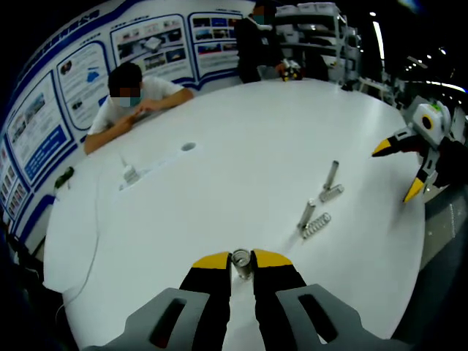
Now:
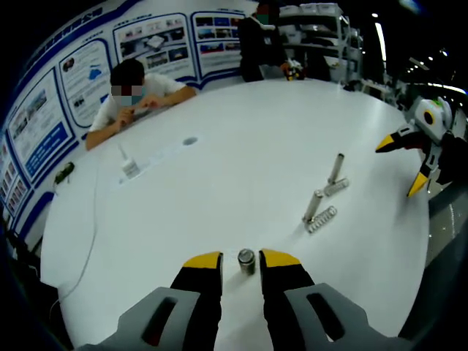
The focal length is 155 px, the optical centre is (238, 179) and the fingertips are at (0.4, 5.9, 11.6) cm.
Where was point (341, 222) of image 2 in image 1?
[335, 228]
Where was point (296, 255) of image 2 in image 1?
[288, 256]
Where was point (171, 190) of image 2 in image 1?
[171, 197]
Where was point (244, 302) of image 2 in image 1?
[240, 303]
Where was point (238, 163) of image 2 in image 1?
[236, 169]
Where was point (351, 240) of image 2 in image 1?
[345, 246]
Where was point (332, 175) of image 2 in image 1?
[327, 181]
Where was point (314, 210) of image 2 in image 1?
[308, 218]
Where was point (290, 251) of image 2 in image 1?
[283, 253]
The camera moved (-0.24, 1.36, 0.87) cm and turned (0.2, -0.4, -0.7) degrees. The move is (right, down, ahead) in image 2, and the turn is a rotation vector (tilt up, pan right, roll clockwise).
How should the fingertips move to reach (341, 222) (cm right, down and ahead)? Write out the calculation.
Match in image 1: (335, 228)
Lens distortion: too large to triangulate
Estimated depth ≈ 18.1 cm
Right of the camera ≈ 14.8 cm
Down from the camera ≈ 6.2 cm
From the fingertips = (right, down, depth) − fingertips = (14.8, 6.2, 18.1) − (0.4, 5.9, 11.6) = (14.4, 0.3, 6.5) cm
Would the fingertips close on that exact spot? no
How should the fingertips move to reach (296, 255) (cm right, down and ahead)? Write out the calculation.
Match in image 1: (288, 256)
Lens distortion: too large to triangulate
Estimated depth ≈ 16.1 cm
Right of the camera ≈ 7.0 cm
Down from the camera ≈ 9.2 cm
From the fingertips = (right, down, depth) − fingertips = (7.0, 9.2, 16.1) − (0.4, 5.9, 11.6) = (6.6, 3.3, 4.5) cm
Would the fingertips close on that exact spot? no
